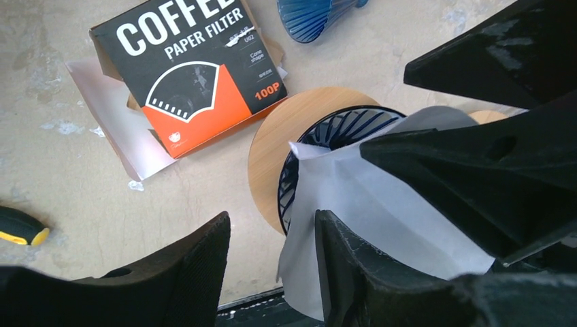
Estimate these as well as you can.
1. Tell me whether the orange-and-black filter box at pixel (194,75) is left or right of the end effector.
left
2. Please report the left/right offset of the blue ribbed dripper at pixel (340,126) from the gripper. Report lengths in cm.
right 3.9cm
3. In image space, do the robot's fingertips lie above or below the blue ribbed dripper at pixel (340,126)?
below
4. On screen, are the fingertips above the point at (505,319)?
yes
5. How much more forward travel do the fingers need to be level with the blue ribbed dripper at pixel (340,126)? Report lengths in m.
0.063m
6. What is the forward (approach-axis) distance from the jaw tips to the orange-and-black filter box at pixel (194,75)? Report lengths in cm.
16.6cm
